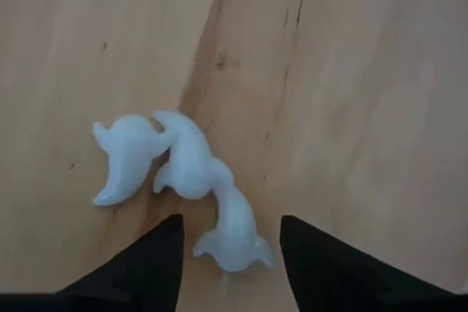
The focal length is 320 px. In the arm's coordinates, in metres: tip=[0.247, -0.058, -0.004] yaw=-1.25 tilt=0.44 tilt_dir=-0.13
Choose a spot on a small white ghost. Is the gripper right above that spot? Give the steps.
Small white ghost: pixel (132, 141)
Spot straight below the gripper: (236, 232)
Offset right in the image ~ -0.035 m
Offset up in the image ~ 0.031 m
Image right, in the arm's axes = (cos(yaw), sin(yaw)) = (cos(-1.25), sin(-1.25)) = (0.315, -0.949)
Image up, in the arm's axes = (-sin(yaw), cos(yaw)) = (0.949, 0.315)
Move = offset right * image right + offset up * image up = -0.035 * (0.315, -0.949) + 0.031 * (0.949, 0.315) = (0.018, 0.043) m
New position = tip + move = (0.247, -0.058) + (0.018, 0.043) = (0.265, -0.015) m
Distance to move = sqrt(0.018**2 + 0.043**2) = 0.047 m
Lined up (within 0.02 m)? 0.047 >= 0.02, so no
